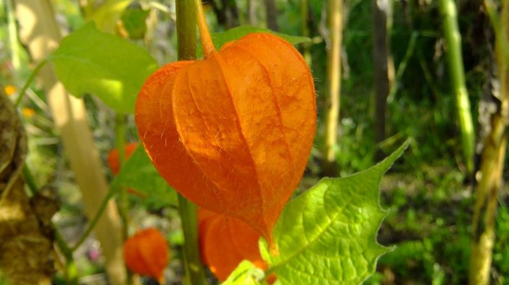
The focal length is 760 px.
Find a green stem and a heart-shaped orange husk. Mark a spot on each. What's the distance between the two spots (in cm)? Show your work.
Green stem: pixel (95, 219), depth ≈ 31.8 cm
Heart-shaped orange husk: pixel (233, 127), depth ≈ 19.7 cm
Gap in the image plane ≈ 7.1 cm
Depth gap = 31.8 - 19.7 = 12.1 cm
Distance = √(gap in the image plane² + depth gap²) = √(7.1² + 12.1²) = 14.0 cm
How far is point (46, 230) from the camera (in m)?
0.30
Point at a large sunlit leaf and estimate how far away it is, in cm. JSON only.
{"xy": [102, 67], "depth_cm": 26.8}
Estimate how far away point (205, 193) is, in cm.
20.4
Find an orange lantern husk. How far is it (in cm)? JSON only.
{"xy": [226, 243], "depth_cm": 25.3}
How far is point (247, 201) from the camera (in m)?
0.20
